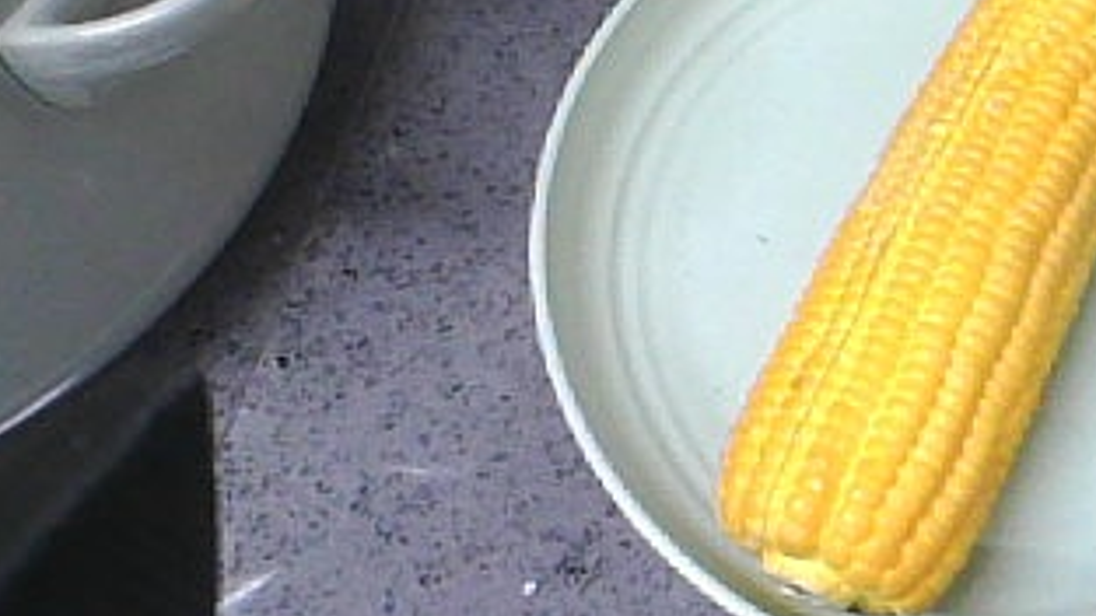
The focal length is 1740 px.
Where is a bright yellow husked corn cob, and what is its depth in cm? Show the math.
Pixel: (891, 404)
Edges: (876, 170), (1089, 267)
Span in pixels = √((1089 − 876)² + (267 − 170)²) = 234 px
Physical span ≈ 4.6 cm
Depth = focal length × physical span ÷ span in pixels = 1740 × 4.6 ÷ 234 = 34.2 cm
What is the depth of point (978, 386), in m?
0.33
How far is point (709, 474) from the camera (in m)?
0.35
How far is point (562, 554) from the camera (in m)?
0.36
